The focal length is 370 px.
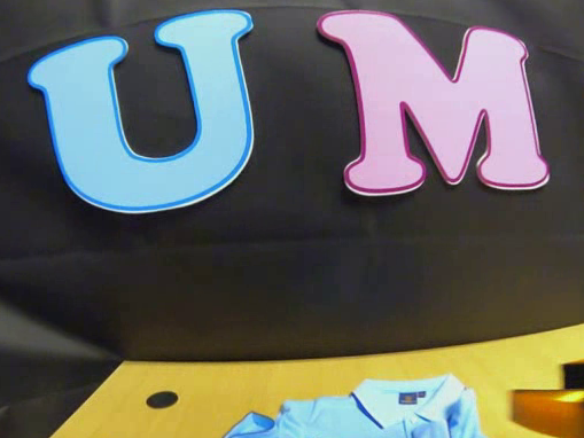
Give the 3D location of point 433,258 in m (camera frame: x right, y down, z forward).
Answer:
(0.222, 0.060, 0.542)

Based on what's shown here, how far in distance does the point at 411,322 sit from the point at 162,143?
50.5 centimetres

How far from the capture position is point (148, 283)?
0.538 metres

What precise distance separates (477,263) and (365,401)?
30.4 cm

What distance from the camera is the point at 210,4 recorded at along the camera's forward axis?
17.66 inches

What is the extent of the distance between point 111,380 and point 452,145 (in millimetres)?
723

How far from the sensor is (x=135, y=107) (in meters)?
0.460

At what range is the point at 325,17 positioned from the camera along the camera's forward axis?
46.1 centimetres

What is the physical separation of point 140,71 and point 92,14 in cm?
16.5

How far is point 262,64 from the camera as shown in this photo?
1.531 ft

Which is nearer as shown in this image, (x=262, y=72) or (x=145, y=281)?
(x=262, y=72)

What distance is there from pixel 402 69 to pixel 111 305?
624 mm

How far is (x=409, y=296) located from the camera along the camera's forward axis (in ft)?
1.853

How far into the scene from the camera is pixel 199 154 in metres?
0.475

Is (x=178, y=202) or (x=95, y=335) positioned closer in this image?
(x=178, y=202)

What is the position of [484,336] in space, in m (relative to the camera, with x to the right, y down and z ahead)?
(0.377, 0.224, 0.595)

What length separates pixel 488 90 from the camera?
483mm

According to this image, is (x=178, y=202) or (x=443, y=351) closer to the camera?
(x=178, y=202)

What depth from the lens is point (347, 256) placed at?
1.761 feet

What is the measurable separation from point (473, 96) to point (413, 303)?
38.3 centimetres

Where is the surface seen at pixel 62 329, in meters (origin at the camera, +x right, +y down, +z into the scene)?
(-0.417, 0.222, 0.546)
